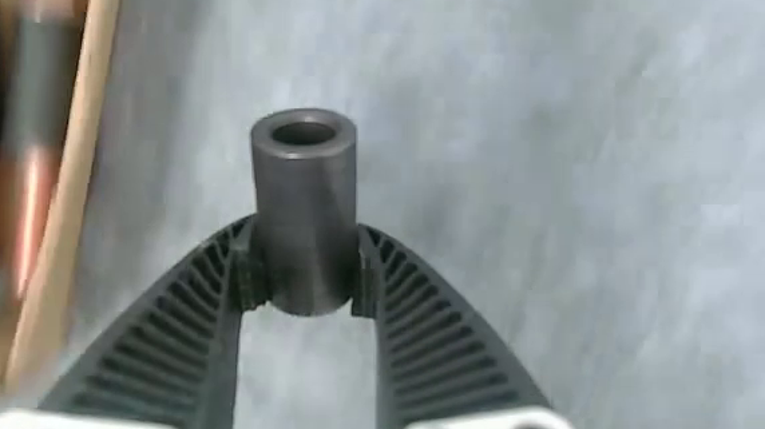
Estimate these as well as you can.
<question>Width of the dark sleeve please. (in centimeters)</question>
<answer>2 centimeters</answer>
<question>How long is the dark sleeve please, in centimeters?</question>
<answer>4 centimeters</answer>
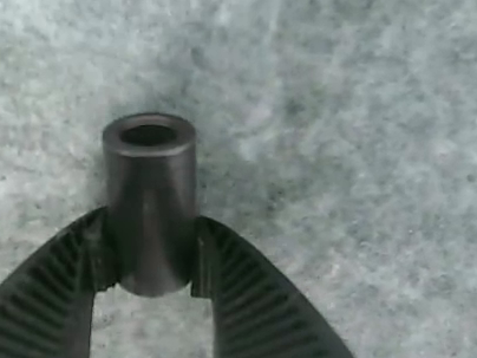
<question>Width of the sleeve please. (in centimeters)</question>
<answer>2 centimeters</answer>
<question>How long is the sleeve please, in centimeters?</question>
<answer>4 centimeters</answer>
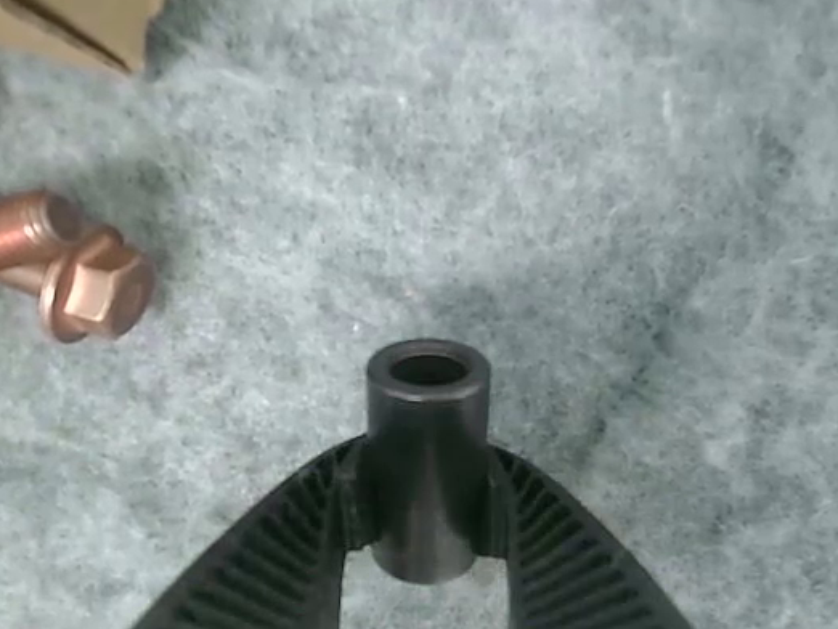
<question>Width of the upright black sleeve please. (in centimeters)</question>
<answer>2 centimeters</answer>
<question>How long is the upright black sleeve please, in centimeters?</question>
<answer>4 centimeters</answer>
